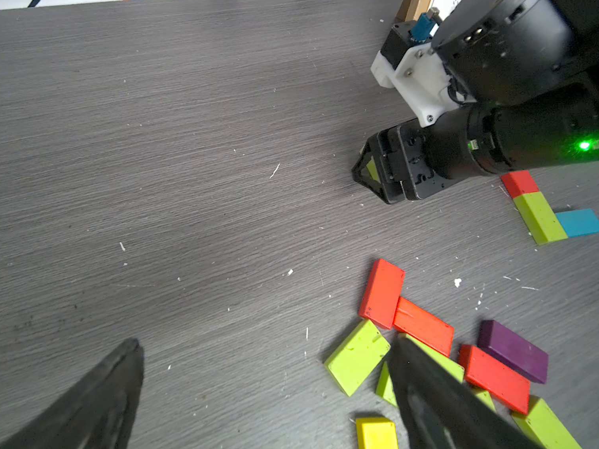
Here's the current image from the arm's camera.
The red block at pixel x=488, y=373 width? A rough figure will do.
Just about 3 cm.
